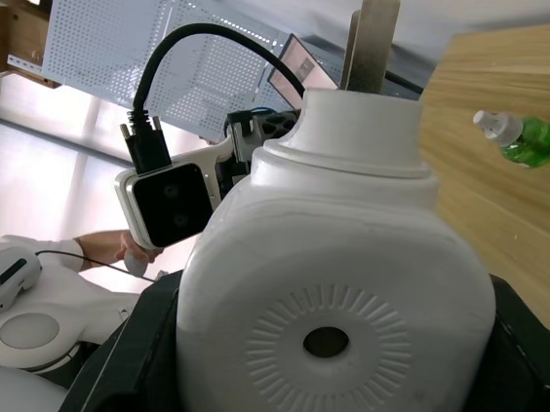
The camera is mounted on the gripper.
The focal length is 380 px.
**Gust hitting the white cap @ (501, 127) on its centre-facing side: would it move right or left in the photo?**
right

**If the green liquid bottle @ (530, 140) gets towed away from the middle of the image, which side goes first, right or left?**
right

